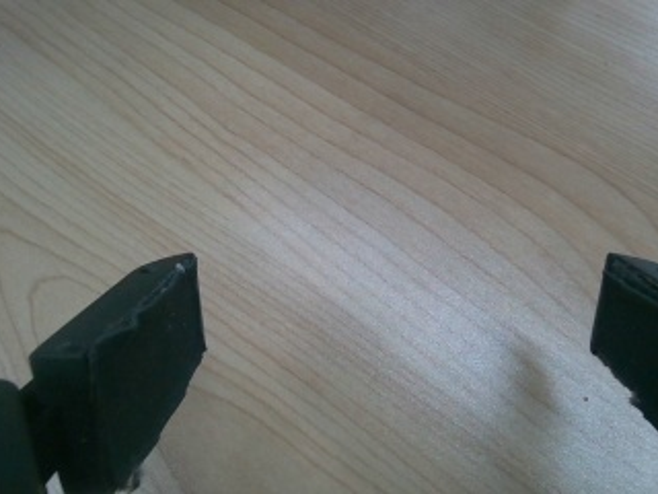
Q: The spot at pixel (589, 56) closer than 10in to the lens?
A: Yes.
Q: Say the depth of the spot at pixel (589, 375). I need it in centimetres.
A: Approx. 11.3cm.
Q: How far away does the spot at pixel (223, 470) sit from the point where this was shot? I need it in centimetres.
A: Approx. 11.3cm.
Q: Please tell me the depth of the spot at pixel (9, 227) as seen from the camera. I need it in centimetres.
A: Approx. 15.1cm.
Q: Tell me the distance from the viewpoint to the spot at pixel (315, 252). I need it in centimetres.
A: Approx. 13.6cm.
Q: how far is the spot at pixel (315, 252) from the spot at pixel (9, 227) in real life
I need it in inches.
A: Approx. 4.0in.
